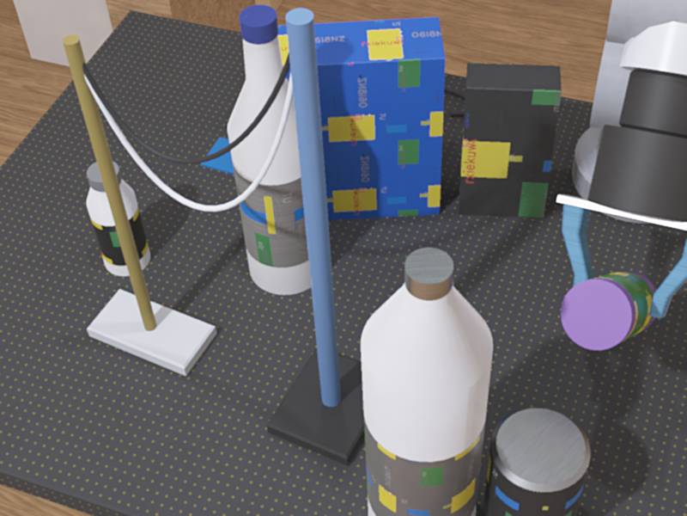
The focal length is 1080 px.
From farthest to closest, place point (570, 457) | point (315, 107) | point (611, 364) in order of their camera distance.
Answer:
1. point (611, 364)
2. point (570, 457)
3. point (315, 107)

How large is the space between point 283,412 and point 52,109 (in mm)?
524

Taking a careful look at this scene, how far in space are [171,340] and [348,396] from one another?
178 mm

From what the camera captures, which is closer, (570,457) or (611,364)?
(570,457)

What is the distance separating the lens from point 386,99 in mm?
1003

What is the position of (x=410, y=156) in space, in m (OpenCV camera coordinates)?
(0.065, -0.099, 1.059)

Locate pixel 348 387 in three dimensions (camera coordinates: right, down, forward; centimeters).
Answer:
(0.4, 11.5, 96.3)

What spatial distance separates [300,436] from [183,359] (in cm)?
13.9

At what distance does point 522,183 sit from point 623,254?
123 millimetres

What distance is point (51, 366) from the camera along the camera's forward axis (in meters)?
1.010

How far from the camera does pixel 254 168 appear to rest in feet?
3.064

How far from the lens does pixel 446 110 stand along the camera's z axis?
1.231 meters

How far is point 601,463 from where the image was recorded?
0.918m

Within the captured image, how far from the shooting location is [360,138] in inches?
40.89

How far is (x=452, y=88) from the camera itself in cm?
124.6

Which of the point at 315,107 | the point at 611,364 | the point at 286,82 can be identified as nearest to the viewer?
the point at 315,107

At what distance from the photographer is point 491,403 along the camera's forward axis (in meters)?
0.963

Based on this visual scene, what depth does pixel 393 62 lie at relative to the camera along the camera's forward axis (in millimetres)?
971

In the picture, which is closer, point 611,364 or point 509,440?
point 509,440

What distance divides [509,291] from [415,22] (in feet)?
0.893

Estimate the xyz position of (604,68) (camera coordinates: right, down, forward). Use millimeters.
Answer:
(244, -177, 1010)

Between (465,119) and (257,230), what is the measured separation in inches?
8.80
